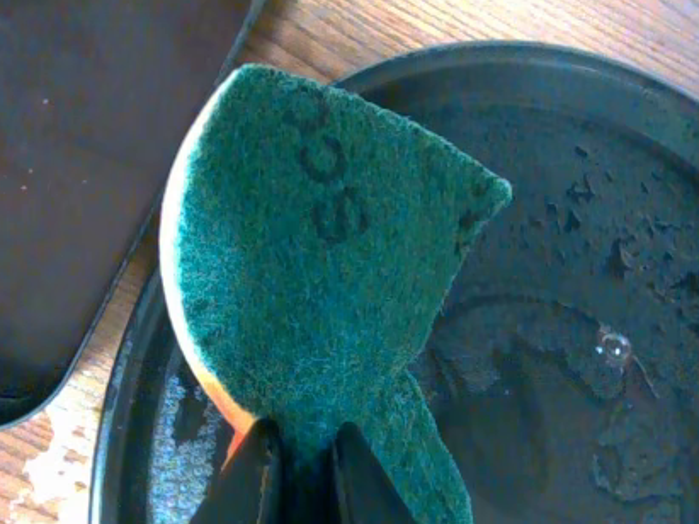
- point <684, 184> distance to camera: 0.281 m.
- point <298, 404> camera depth: 0.089 m.
- more distant of point <376, 264> / point <31, 390>: Point <31, 390>.
- point <672, 31> to point <684, 184> straight line: 0.093 m.
